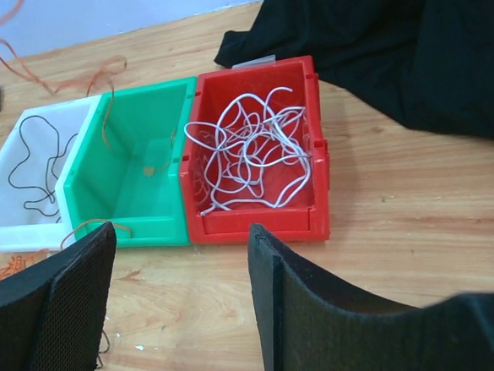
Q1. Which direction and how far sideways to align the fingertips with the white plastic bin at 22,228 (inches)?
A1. 7.1 to the left

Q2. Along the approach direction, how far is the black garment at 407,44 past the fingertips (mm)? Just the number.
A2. 314

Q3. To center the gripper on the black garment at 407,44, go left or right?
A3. right

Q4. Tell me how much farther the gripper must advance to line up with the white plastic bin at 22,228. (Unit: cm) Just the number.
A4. 13.4

